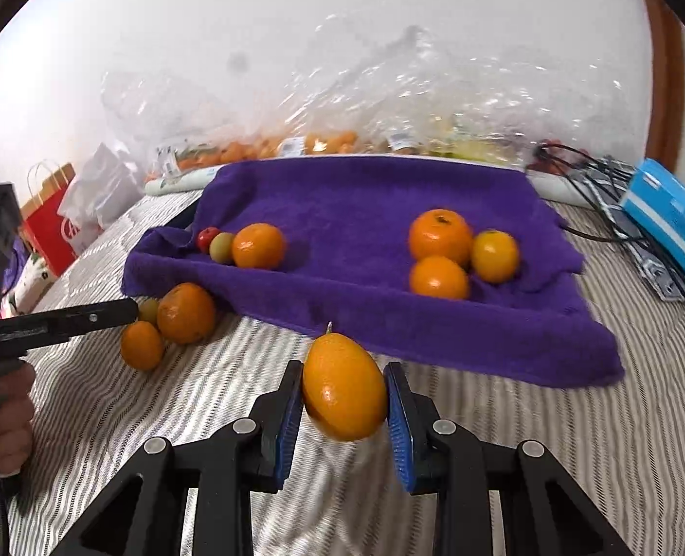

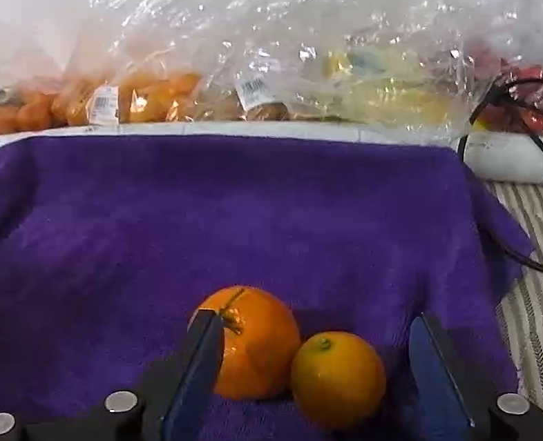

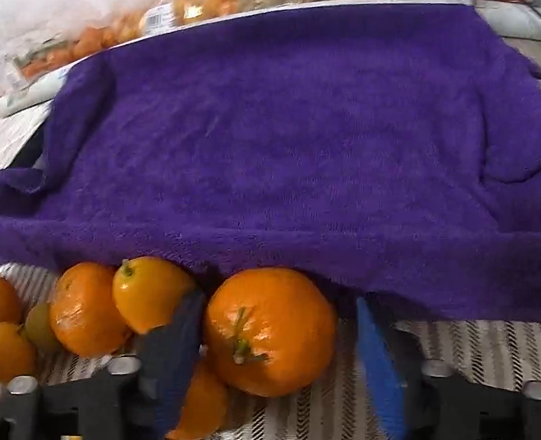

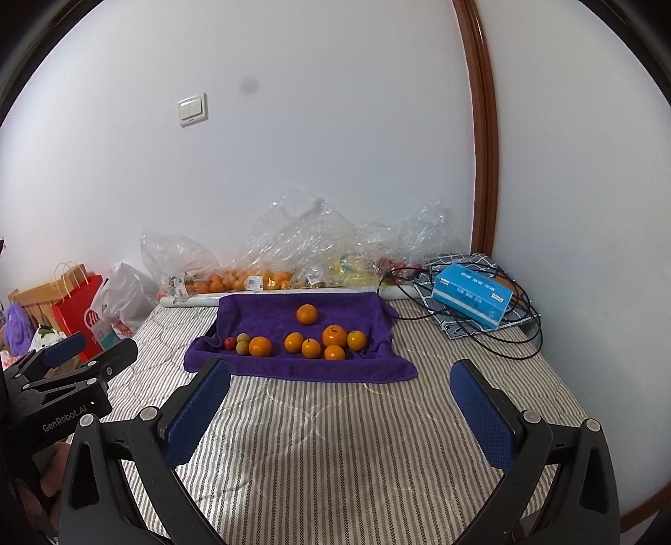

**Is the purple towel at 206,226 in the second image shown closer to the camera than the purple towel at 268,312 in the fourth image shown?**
yes

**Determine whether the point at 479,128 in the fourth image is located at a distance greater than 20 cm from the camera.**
yes

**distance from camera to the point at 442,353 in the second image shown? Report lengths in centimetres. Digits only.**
8.2

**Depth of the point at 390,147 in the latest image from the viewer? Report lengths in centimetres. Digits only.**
59.8

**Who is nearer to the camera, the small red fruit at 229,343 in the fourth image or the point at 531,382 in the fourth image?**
point at 531,382 in the fourth image

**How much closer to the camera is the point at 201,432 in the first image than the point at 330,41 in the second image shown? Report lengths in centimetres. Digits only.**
16.4

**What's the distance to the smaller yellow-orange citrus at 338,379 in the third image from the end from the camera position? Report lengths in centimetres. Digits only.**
12.9

